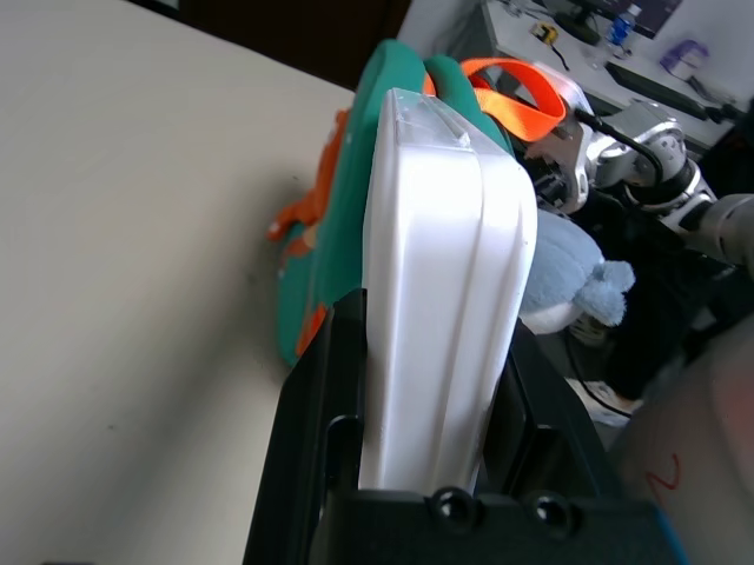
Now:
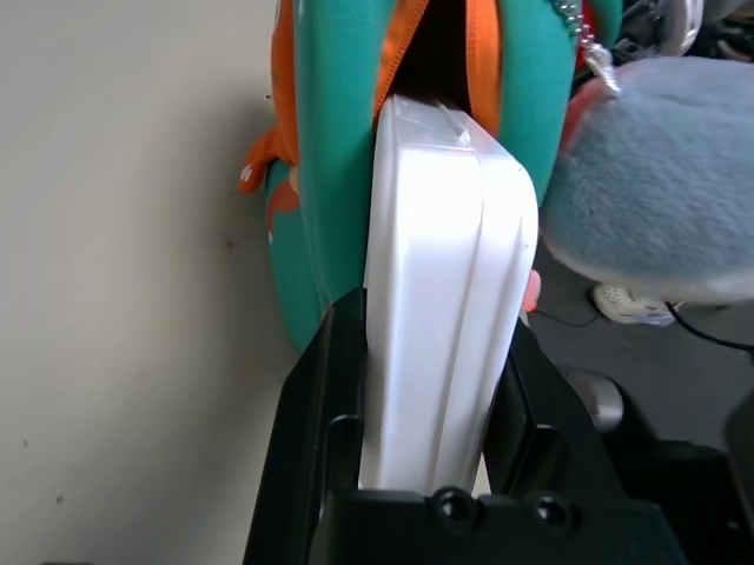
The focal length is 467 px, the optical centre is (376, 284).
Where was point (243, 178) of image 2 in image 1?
[270, 229]
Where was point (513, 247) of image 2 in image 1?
moved
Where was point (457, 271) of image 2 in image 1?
moved
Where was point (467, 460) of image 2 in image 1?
on the gripper
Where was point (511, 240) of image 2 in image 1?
moved
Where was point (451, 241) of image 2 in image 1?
moved
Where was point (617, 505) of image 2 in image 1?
on the gripper
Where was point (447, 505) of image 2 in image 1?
on the gripper
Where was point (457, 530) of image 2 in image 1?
on the gripper
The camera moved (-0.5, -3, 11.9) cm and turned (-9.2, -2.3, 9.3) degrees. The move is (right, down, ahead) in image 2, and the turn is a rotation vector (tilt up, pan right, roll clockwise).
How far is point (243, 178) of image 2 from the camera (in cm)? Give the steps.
Same point in image 1: (270, 229)
Lens distortion: small
Without the rotation = (270, 229) rotated by (9.2, 2.3, -9.3) degrees = (273, 169)
Disparity in x = 273 - 243 = 30 px
Pixels from centre = 273 - 376 = -103 px
Depth = (focal length × move right - pixels from centre × move ahead) / disparity = (467 × (-0.5) - (-103) × 11.9) / 30 = (-233.5 - (-1225.7)) / 30 = 992.2 / 30 = 33.1 cm
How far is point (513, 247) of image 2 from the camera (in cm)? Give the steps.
Same point in image 1: it moved, so can't triangulate
Estimated depth ≈ 8.2 cm
